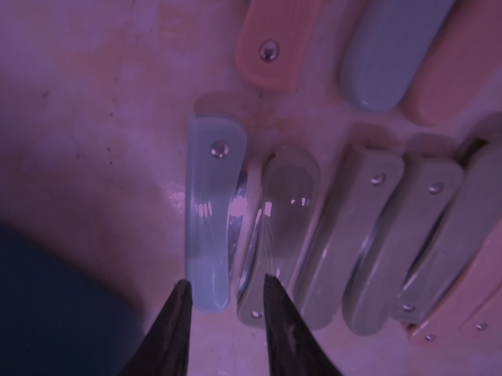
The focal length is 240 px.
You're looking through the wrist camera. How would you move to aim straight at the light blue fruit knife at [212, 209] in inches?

0.3 inches left; 1.1 inches up.

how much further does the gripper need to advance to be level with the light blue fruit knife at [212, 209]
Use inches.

0.7 inches.

